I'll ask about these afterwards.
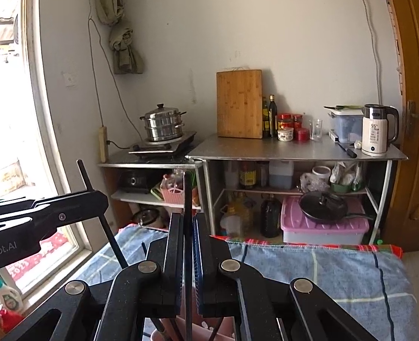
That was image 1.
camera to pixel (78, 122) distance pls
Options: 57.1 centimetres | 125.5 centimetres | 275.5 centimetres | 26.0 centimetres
125.5 centimetres
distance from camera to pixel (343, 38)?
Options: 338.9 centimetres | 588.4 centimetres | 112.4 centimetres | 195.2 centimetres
112.4 centimetres
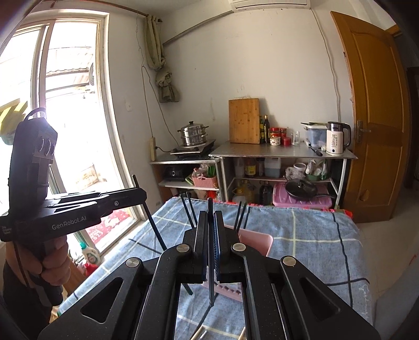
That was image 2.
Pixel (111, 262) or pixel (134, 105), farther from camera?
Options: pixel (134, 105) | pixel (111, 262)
pixel (134, 105)
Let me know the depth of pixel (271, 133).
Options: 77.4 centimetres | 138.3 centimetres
138.3 centimetres
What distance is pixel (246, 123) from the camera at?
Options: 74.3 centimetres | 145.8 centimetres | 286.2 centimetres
145.8 centimetres
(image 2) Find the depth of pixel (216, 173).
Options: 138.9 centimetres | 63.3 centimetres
138.9 centimetres
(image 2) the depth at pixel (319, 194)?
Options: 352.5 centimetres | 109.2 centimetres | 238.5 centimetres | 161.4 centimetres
109.2 centimetres
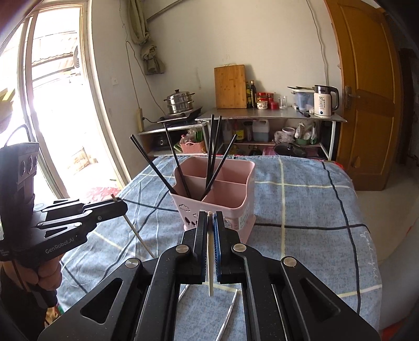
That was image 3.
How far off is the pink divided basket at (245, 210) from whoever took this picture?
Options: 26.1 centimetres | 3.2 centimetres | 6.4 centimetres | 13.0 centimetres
26.1 centimetres
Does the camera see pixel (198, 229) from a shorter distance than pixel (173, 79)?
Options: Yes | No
Yes
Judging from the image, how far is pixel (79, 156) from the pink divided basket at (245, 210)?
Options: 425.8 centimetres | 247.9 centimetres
425.8 centimetres
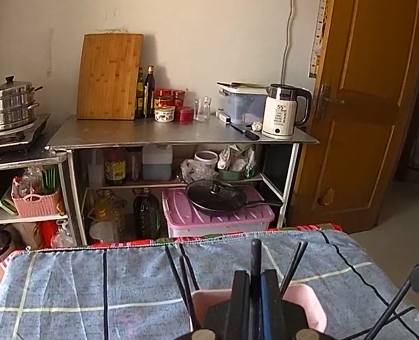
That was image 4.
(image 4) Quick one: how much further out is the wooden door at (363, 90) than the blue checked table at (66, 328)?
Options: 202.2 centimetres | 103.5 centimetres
103.5 centimetres
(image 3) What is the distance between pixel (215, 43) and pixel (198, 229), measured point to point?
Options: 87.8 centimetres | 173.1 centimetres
173.1 centimetres
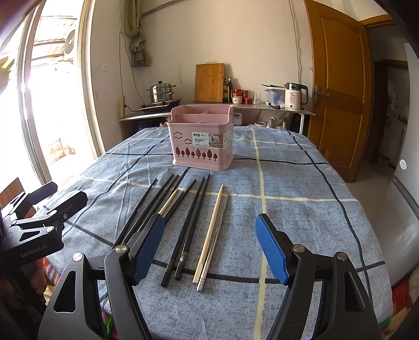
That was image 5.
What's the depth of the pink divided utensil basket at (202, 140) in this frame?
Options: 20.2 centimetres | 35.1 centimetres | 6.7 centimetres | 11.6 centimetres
35.1 centimetres
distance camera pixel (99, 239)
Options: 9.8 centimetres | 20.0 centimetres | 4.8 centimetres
20.0 centimetres
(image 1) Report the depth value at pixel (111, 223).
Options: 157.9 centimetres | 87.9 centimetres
157.9 centimetres
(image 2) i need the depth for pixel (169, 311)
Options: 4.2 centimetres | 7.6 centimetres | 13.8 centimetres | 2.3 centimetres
4.2 centimetres
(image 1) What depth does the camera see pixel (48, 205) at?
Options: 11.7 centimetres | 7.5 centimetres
11.7 centimetres
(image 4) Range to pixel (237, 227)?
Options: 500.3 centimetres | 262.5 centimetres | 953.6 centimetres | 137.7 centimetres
137.7 centimetres
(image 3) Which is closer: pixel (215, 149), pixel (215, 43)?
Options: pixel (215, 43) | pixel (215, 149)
pixel (215, 149)
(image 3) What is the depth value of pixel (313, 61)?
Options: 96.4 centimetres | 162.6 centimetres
96.4 centimetres
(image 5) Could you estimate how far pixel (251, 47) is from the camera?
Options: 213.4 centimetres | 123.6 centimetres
123.6 centimetres
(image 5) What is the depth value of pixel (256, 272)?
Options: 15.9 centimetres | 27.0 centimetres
15.9 centimetres
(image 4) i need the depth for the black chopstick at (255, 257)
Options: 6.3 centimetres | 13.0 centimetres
13.0 centimetres
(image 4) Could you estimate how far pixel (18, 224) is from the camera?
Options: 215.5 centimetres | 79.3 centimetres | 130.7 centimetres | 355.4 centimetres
130.7 centimetres
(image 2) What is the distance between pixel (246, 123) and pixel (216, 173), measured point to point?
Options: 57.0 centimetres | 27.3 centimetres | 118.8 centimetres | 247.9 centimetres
57.0 centimetres
